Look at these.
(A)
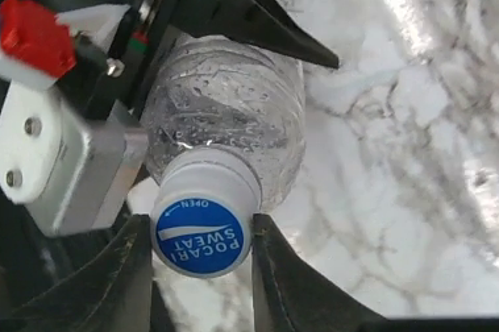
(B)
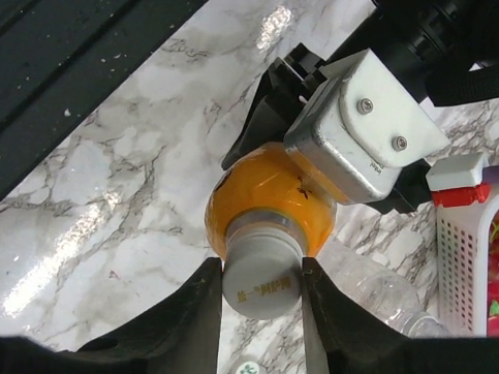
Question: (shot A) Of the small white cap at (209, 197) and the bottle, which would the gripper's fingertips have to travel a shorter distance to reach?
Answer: small white cap

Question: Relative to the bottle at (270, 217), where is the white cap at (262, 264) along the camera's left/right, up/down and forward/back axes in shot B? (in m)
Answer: left by 0.002, then down by 0.016, then back by 0.017

